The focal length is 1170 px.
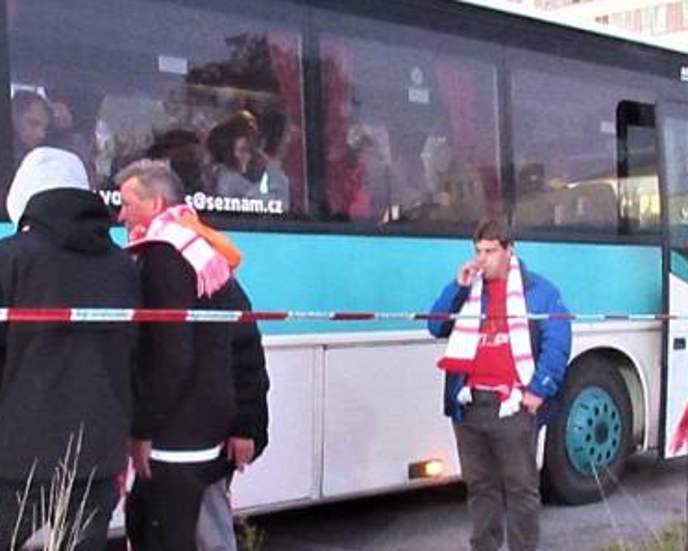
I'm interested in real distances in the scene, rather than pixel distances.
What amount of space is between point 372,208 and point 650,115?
116 inches

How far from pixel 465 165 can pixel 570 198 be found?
1093mm

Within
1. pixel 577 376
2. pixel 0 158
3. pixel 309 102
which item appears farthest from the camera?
pixel 577 376

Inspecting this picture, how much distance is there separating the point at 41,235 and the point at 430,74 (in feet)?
13.7

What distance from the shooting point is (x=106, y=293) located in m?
3.67

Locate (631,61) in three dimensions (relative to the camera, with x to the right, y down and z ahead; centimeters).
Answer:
(207, -154, 876)

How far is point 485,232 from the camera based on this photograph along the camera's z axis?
581 cm

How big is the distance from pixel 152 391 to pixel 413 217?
3435mm

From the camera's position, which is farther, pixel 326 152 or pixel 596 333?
pixel 596 333

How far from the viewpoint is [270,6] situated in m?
6.44

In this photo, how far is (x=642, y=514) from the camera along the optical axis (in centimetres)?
807

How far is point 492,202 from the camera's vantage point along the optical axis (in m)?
7.71

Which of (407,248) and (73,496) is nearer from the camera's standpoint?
(73,496)

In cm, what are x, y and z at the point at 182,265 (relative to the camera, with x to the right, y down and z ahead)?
(-56, -4, 404)

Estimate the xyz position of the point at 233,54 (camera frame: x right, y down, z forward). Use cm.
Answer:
(-59, -117, 626)

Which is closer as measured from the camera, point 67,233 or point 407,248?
point 67,233

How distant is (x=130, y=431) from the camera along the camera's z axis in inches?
158

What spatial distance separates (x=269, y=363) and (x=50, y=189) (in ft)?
9.18

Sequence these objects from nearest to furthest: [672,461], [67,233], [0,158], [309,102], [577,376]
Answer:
[67,233] → [0,158] → [309,102] → [577,376] → [672,461]

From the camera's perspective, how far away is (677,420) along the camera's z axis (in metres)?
8.80

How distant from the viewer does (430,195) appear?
733 cm

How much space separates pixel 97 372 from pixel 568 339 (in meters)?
2.96

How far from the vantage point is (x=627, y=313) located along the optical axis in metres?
8.60
